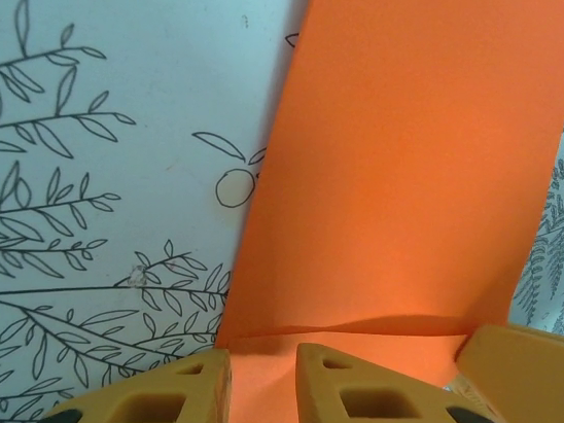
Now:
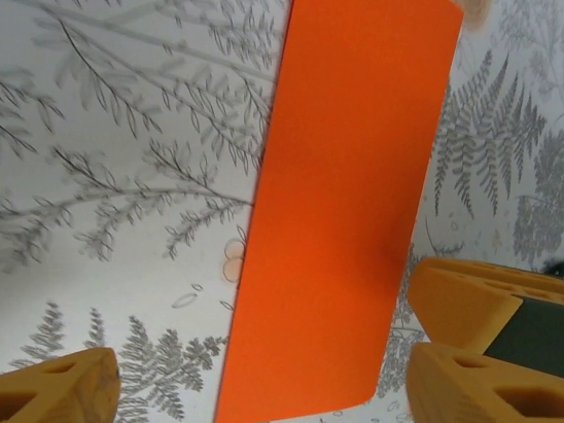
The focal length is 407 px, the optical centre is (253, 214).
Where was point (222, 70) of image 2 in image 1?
out of view
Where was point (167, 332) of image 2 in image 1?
out of view
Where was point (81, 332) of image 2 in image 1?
out of view
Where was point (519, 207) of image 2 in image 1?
out of view
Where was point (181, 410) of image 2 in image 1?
out of view
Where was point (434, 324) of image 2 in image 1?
moved
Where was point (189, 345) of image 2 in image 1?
out of view
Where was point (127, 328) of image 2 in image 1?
out of view
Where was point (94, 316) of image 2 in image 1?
out of view
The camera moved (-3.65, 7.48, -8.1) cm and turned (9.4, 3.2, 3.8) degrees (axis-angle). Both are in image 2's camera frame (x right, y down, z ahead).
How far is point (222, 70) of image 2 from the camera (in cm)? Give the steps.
Match in image 1: out of view, so can't triangulate
Estimated depth ≈ 13.5 cm
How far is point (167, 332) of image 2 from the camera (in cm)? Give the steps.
Match in image 1: out of view, so can't triangulate
Estimated depth ≈ 14.0 cm
